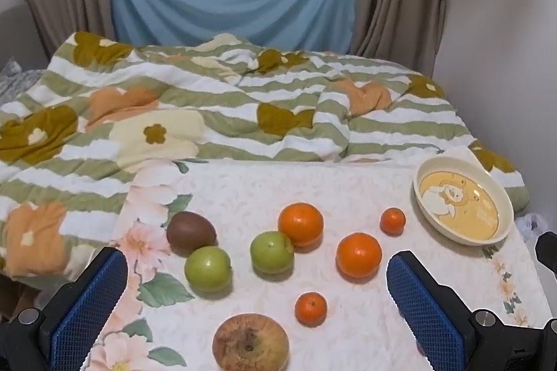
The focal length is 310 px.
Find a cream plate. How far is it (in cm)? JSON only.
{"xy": [497, 237], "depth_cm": 35.1}
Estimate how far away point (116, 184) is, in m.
0.732
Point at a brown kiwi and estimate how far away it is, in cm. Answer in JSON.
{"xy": [191, 233], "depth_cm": 36.6}
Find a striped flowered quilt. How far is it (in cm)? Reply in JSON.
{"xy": [160, 137], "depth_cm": 83.3}
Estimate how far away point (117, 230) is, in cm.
40.1
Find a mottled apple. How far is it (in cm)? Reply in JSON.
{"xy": [251, 348], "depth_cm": 24.2}
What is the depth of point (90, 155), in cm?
79.6
